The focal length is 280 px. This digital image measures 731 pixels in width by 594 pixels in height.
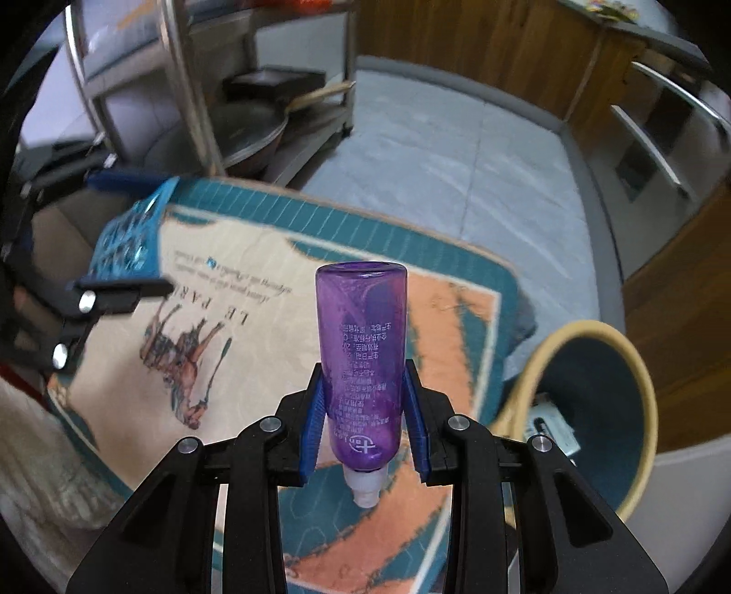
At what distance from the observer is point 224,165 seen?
0.375m

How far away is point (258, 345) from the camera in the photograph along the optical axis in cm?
24.9

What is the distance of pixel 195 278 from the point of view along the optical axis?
0.899 feet

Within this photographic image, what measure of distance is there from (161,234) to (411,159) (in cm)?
69.9

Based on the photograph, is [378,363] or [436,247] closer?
[378,363]

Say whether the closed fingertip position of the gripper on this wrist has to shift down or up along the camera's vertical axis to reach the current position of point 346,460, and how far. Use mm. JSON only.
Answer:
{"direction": "down", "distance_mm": 29}

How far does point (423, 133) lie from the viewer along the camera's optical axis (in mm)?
842

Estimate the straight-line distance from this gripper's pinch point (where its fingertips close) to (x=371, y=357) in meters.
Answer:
0.043

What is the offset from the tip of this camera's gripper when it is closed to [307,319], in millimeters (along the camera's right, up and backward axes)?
(-57, 20, -134)

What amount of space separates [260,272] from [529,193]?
33.25 inches

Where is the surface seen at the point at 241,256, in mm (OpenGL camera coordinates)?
(-139, 51, -290)

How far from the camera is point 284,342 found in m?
0.252

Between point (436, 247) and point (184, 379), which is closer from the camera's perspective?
point (184, 379)

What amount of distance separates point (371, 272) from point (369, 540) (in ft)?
0.733

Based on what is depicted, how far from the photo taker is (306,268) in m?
0.288

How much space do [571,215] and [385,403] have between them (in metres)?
0.980

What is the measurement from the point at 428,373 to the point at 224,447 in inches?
7.88

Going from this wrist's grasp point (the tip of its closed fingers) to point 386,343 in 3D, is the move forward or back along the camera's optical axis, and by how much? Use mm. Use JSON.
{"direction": "back", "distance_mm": 38}

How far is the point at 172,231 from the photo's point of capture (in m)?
0.300

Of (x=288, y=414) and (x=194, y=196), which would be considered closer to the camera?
(x=288, y=414)

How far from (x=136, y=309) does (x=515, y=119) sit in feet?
5.151

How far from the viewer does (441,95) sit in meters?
1.053

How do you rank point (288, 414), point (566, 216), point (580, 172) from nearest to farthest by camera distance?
point (288, 414), point (566, 216), point (580, 172)

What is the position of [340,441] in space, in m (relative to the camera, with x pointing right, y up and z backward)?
(-0.011, -0.056, -0.103)

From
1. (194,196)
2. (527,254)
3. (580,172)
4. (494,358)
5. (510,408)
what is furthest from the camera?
(580,172)

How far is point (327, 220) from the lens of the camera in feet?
1.034

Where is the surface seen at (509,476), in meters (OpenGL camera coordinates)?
(0.043, -0.052, -0.064)
